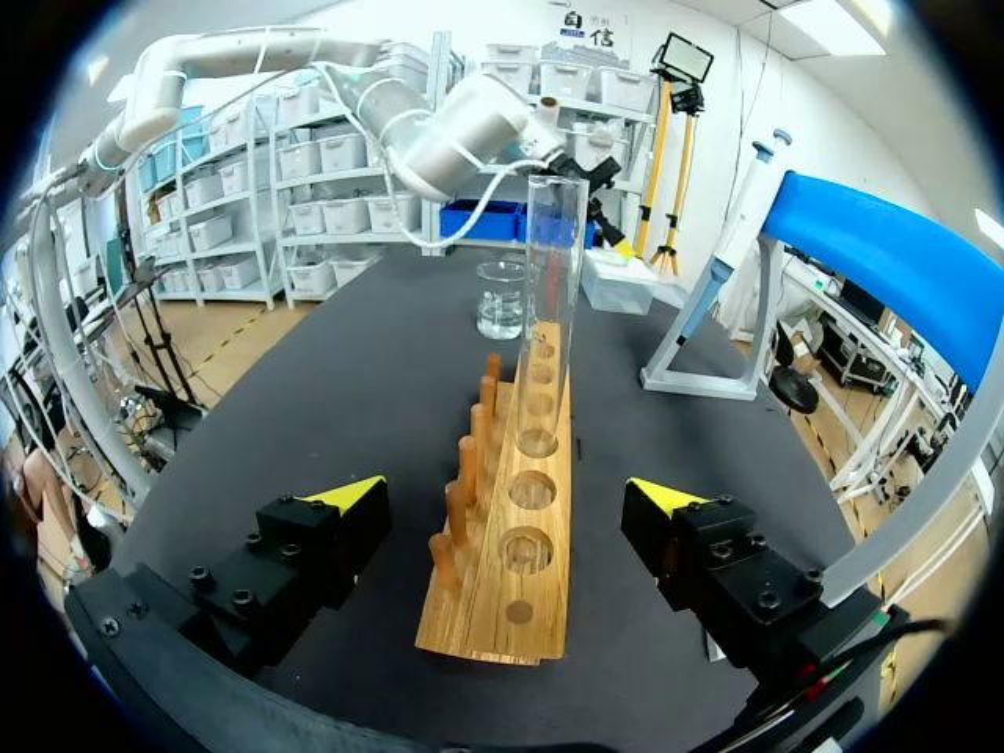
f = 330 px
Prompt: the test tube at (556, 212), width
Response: 18 mm

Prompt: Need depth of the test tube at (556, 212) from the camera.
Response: 97 mm

